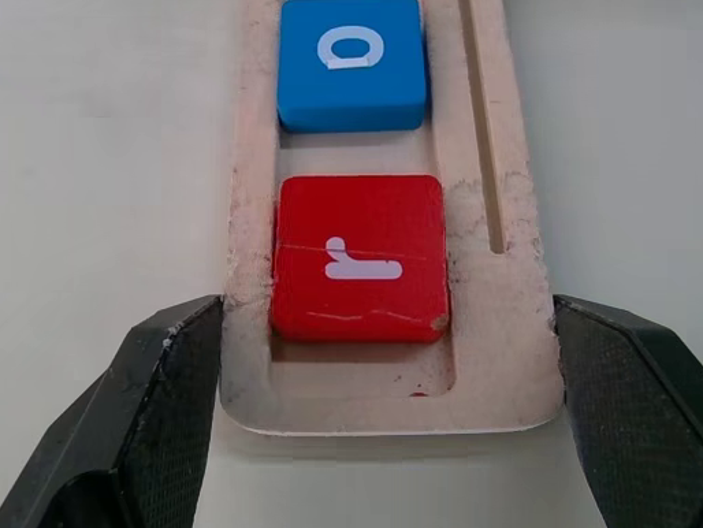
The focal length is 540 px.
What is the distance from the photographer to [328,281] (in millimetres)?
99

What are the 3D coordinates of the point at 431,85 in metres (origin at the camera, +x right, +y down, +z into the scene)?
(0.018, -0.040, 0.121)

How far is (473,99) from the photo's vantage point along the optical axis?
4.71 inches

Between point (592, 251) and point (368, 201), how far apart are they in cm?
4.6

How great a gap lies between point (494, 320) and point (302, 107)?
0.059 meters

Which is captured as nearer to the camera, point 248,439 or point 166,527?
point 166,527

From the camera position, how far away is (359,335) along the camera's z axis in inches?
3.81

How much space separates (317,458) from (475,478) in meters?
0.028

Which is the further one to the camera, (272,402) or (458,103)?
(458,103)

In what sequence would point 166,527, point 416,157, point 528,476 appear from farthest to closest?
1. point 416,157
2. point 528,476
3. point 166,527

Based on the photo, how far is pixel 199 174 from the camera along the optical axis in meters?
0.119

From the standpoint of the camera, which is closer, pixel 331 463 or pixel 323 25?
pixel 331 463

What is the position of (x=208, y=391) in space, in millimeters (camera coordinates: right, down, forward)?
(-24, 22, 92)

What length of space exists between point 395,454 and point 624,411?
0.128ft

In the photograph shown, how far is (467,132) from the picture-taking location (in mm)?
116

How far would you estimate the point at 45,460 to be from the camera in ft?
0.195

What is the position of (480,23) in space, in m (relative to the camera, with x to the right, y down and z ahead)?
(0.030, -0.056, 0.127)

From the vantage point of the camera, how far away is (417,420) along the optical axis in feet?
0.314

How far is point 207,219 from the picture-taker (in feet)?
0.375

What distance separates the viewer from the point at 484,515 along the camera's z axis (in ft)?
0.301

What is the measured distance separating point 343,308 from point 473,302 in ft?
0.081

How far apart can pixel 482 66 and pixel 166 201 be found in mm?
76

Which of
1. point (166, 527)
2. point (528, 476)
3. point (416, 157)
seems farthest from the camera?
point (416, 157)
